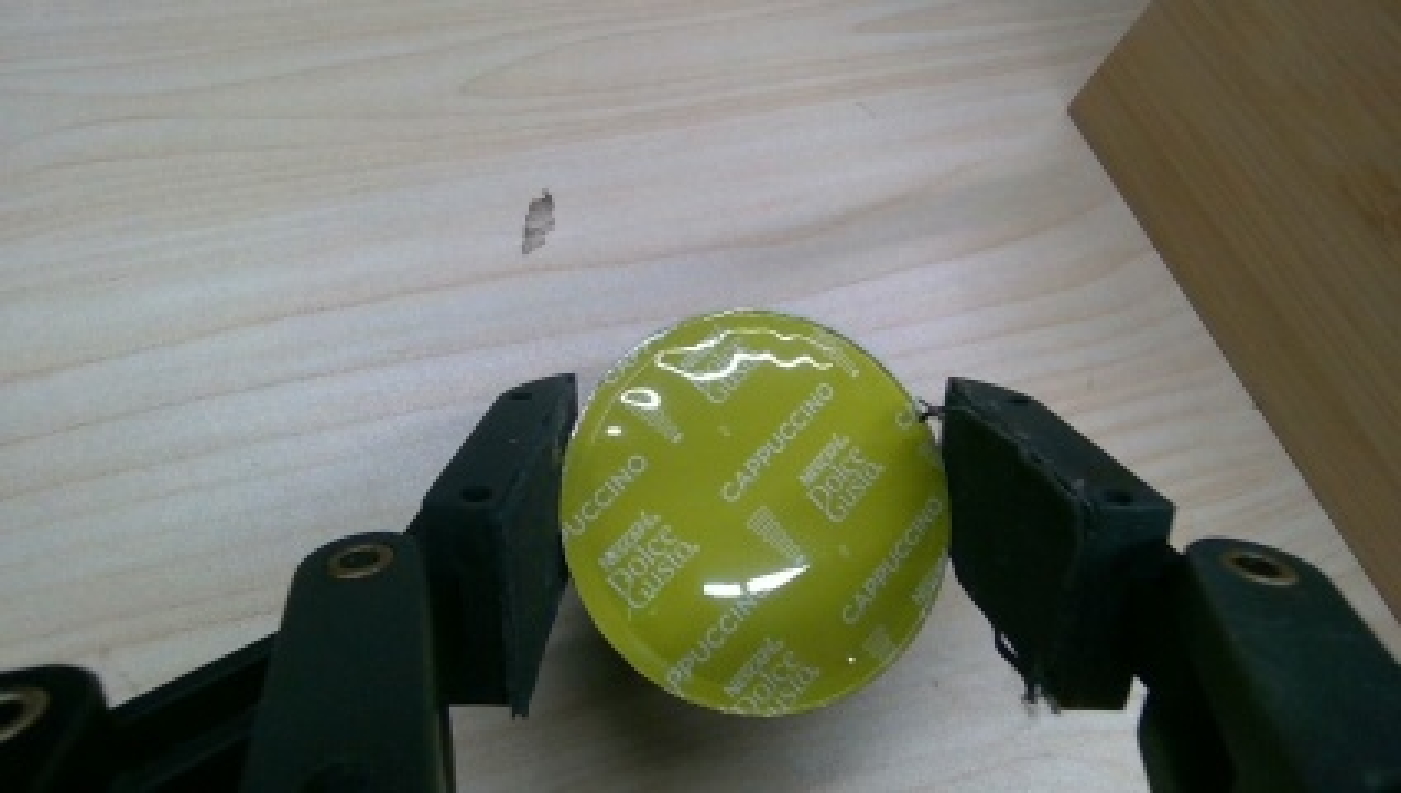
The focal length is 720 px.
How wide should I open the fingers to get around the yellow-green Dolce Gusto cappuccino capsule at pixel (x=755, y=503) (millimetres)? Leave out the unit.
46

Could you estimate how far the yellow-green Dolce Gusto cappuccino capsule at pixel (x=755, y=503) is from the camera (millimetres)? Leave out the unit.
84

